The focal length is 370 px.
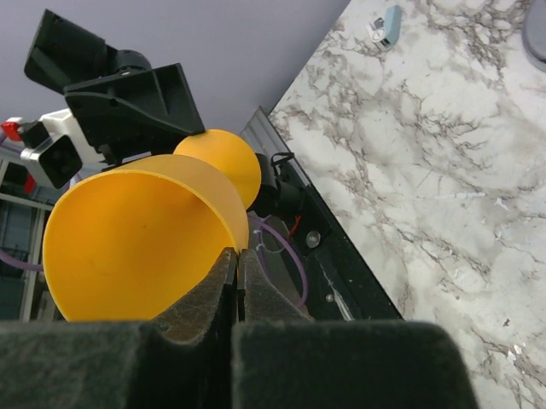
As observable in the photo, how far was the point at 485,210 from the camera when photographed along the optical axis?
1.431ft

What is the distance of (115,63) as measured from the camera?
378 millimetres

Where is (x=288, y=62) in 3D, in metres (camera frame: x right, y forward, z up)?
(0.033, 0.805, 0.307)

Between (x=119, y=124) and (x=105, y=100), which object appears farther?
(x=119, y=124)

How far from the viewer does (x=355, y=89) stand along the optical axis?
0.641 meters

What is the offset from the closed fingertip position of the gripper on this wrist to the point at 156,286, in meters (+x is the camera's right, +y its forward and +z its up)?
(-0.047, 0.039, -0.023)

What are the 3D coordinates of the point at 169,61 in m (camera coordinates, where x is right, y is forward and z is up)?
(-0.202, 0.712, 0.278)

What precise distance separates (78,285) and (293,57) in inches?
29.19

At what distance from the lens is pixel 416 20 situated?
58.2 cm

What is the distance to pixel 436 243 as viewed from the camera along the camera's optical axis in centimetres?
46.8

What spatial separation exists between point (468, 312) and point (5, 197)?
262.3cm

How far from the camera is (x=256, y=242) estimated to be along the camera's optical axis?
0.730 m

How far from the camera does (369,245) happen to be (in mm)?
539

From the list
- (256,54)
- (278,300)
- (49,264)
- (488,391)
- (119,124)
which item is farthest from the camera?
(256,54)

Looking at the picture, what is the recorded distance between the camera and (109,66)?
0.376 meters

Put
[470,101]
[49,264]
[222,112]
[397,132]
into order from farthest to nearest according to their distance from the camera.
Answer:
1. [222,112]
2. [397,132]
3. [470,101]
4. [49,264]

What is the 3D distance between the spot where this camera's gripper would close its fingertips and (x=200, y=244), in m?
0.059

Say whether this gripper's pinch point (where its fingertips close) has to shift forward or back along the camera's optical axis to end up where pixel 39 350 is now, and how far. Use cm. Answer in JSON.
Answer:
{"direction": "back", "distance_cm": 11.7}

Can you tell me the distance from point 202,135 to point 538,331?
1.214 ft

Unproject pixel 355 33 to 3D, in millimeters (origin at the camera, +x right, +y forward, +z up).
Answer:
(149, 678, 310)

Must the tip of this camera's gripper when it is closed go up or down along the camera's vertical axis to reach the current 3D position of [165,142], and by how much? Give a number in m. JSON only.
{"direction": "up", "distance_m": 0.081}

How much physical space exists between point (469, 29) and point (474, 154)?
7.25 inches

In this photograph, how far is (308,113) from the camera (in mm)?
719

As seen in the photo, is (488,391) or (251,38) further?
(251,38)

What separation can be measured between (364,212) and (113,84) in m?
0.391

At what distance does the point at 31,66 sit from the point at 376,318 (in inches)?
19.61

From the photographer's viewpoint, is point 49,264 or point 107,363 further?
point 49,264
